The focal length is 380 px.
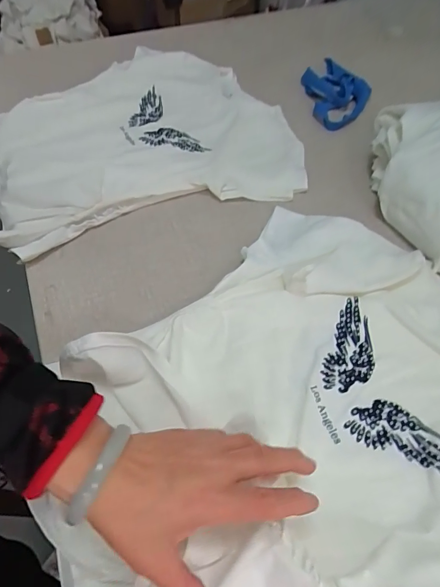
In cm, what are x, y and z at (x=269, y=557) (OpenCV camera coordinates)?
(3.4, 18.2, 26.3)

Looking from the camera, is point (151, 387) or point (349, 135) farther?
point (349, 135)

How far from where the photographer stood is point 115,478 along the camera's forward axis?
0.799 ft

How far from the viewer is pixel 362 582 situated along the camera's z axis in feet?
0.842

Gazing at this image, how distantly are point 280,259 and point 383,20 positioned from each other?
0.731 meters

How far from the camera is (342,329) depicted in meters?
0.425

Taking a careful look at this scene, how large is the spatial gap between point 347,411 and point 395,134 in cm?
37.2

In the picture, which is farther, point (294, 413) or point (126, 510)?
point (294, 413)

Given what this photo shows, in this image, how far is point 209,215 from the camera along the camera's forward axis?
52.9 cm

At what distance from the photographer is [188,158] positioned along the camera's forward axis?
0.588 meters

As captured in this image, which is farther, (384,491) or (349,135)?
(349,135)

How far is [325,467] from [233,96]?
1.961 feet

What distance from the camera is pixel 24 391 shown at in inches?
9.57

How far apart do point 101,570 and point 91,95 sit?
70.2 cm

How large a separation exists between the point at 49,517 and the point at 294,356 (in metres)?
0.266

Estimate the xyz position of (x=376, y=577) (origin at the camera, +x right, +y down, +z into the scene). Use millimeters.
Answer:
(108, 197, 264)

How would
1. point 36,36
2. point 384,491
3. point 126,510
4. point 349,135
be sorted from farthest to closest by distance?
point 36,36 > point 349,135 > point 384,491 > point 126,510

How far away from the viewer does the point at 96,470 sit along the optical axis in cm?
24.5

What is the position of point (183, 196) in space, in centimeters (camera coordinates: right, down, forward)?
(-5.3, -14.0, 54.8)

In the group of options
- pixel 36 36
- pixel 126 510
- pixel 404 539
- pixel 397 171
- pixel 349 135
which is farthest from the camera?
pixel 36 36

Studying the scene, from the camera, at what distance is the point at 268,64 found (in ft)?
2.630

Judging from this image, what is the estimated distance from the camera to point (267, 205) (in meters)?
0.544

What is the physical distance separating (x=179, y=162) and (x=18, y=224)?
0.242m
